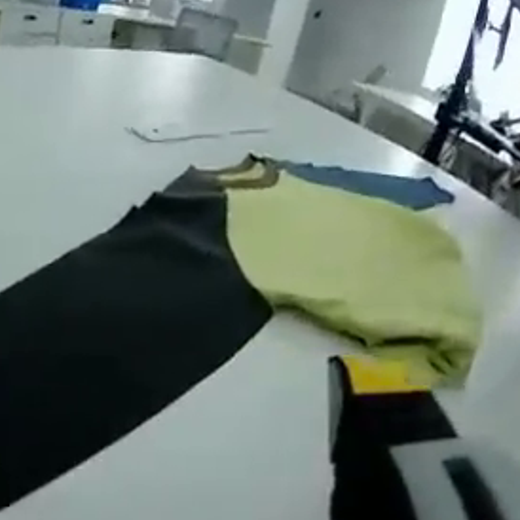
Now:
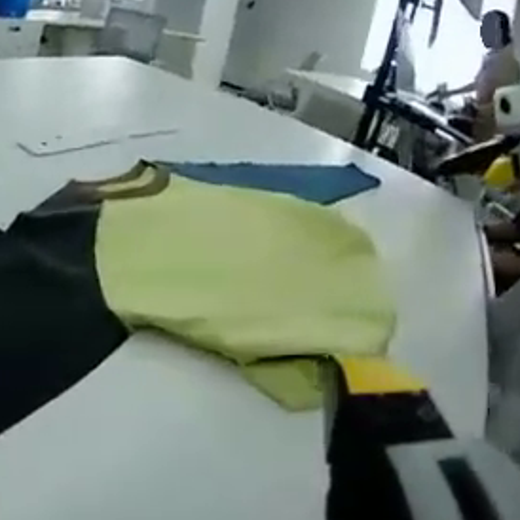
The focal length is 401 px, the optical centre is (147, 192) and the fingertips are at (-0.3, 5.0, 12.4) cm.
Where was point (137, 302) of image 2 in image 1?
[282, 282]
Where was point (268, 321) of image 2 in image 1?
[391, 307]
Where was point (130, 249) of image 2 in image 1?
[261, 235]
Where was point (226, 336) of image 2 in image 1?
[360, 317]
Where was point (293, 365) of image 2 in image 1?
[411, 348]
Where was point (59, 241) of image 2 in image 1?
[193, 223]
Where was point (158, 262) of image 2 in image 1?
[287, 249]
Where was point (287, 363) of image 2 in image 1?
[406, 346]
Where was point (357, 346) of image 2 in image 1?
[458, 337]
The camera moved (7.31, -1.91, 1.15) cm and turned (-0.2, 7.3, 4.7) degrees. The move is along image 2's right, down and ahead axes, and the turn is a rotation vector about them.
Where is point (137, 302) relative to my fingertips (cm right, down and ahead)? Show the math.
In image 1: (282, 282)
Lens distortion: too large to triangulate
Estimated depth ≈ 28.6 cm
Right of the camera ≈ -0.7 cm
Down from the camera ≈ 8.1 cm
Offset = (right, down, depth) − fingertips = (-0.7, 8.1, 28.6) − (-0.3, 5.0, 12.4) = (-0.4, 3.1, 16.2) cm
Between the fingers? no
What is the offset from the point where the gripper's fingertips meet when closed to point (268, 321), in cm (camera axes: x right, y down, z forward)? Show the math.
In image 1: (391, 307)
Lens distortion: too large to triangulate
Estimated depth ≈ 28.3 cm
Right of the camera ≈ 9.2 cm
Down from the camera ≈ 9.8 cm
Offset = (right, down, depth) − fingertips = (9.2, 9.8, 28.3) − (-0.3, 5.0, 12.4) = (9.5, 4.8, 15.9) cm
Between the fingers? no
